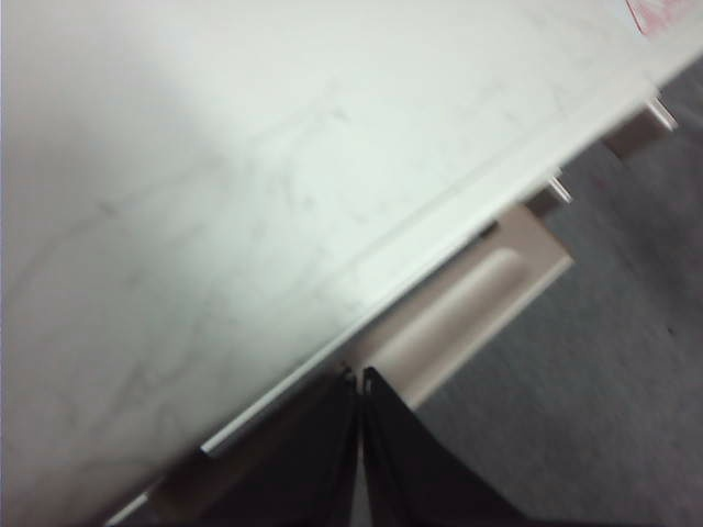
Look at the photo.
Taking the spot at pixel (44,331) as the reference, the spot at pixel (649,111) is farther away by 12 cm.
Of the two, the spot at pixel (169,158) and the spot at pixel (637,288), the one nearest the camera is the spot at pixel (169,158).
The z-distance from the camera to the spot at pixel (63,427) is 10 cm.
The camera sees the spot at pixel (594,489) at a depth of 34 cm.
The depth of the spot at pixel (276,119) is 14 cm.
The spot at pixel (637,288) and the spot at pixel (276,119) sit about 37 cm from each other.
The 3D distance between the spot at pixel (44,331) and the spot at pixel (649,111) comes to 25 cm.
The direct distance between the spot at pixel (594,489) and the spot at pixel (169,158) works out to 35 cm.
